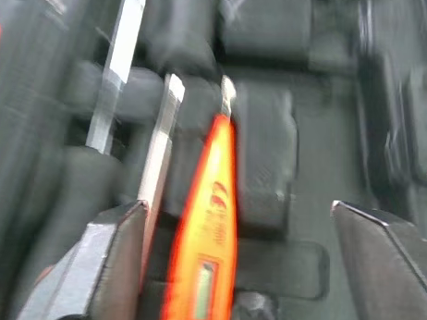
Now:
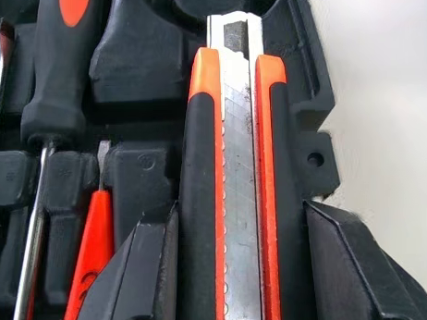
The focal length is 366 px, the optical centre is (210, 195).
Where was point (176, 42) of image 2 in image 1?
[306, 2]
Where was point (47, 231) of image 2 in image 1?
[174, 147]
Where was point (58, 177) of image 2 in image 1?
[189, 100]
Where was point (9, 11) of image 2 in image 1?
out of view
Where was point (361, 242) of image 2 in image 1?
on the gripper
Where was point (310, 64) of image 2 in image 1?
out of view
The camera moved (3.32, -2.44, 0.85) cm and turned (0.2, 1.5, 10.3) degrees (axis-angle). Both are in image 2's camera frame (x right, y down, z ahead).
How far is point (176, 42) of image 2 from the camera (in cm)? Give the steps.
Match in image 1: (306, 2)
Lens distortion: small
With the camera's turn undone = (306, 2) rotated by (-0.2, -1.5, -10.3) degrees = (260, -8)
Shift in x = 260 − 176 = 84 px
Pixels from centre = 260 − 210 = 50 px
Depth = (focal length × move right − pixels from centre × move ahead) ÷ shift = (366 × 3.32 − 50 × 0.85) ÷ 84 = (1215.12 − 42.5) ÷ 84 = 1172.62 ÷ 84 = 14.0 cm
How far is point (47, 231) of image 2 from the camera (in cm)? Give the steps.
Match in image 1: (174, 147)
Lens distortion: small
With the camera's turn undone = (174, 147) rotated by (-0.2, -1.5, -10.3) degrees = (156, 156)
Shift in x = 156 − 47 = 109 px
Pixels from centre = 156 − 210 = -54 px
Depth = (focal length × move right − pixels from centre × move ahead) ÷ shift = (366 × 3.32 − (-54) × 0.85) ÷ 109 = (1215.12 − (-45.9)) ÷ 109 = 1261.02 ÷ 109 = 11.6 cm
